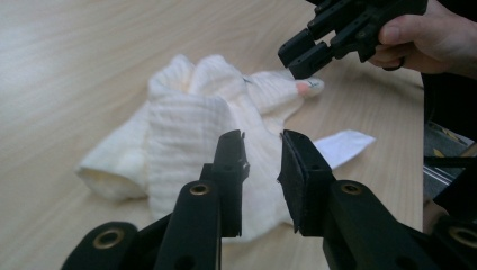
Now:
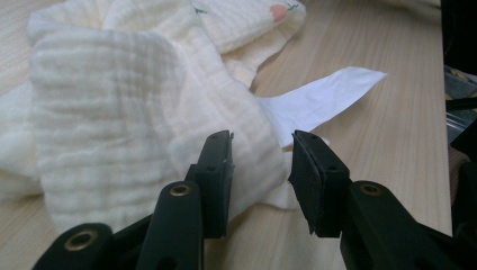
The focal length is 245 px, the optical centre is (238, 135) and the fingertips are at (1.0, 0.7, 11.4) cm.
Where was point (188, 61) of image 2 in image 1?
[237, 116]
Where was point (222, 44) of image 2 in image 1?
[261, 108]
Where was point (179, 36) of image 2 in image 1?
[231, 99]
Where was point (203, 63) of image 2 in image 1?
[247, 119]
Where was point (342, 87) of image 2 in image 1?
[344, 144]
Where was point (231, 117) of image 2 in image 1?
[268, 158]
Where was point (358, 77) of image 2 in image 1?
[355, 138]
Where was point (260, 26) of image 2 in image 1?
[288, 97]
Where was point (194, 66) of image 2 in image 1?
[241, 120]
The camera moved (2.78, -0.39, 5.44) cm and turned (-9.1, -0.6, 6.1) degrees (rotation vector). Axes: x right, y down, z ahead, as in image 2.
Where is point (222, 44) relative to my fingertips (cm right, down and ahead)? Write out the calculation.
Same point in image 1: (261, 108)
Lens distortion: small
Without the rotation = (261, 108) rotated by (9.1, 0.6, -6.1) degrees = (259, 65)
Shift in x = 259 − 222 = 37 px
Pixels from centre = 259 − 238 = 21 px
Depth = (focal length × move right − pixels from centre × move ahead) / shift = (245 × 2.78 − 21 × 5.44) / 37 = (681.1 − 114.24) / 37 = 566.86 / 37 = 15.3 cm
Right of the camera = (x − centre x) × depth / focal length = (222 − 238) × 15.3 / 245 = -1.0 cm
Down from the camera = (y − centre y) × depth / focal length = (44 − 135) × 15.3 / 245 = -5.7 cm
Offset = (right, down, depth) − fingertips = (-1.0, -5.7, 15.3) − (1.0, 0.7, 11.4) = (-2.0, -6.4, 3.9) cm
Would closing now pinch that exact spot? no
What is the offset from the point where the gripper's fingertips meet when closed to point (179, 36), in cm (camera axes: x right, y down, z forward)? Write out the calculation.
Same point in image 1: (231, 99)
Lens distortion: small
Without the rotation = (231, 99) rotated by (9.1, 0.6, -6.1) degrees = (227, 59)
Shift in x = 227 − 179 = 48 px
Pixels from centre = 227 − 238 = -11 px
Depth = (focal length × move right − pixels from centre × move ahead) / shift = (245 × 2.78 − (-11) × 5.44) / 48 = (681.1 − (-59.84)) / 48 = 740.94 / 48 = 15.4 cm
Right of the camera = (x − centre x) × depth / focal length = (179 − 238) × 15.4 / 245 = -3.7 cm
Down from the camera = (y − centre y) × depth / focal length = (36 − 135) × 15.4 / 245 = -6.2 cm
Offset = (right, down, depth) − fingertips = (-3.7, -6.2, 15.4) − (1.0, 0.7, 11.4) = (-4.7, -6.9, 4.0) cm
Would closing now pinch that exact spot? no
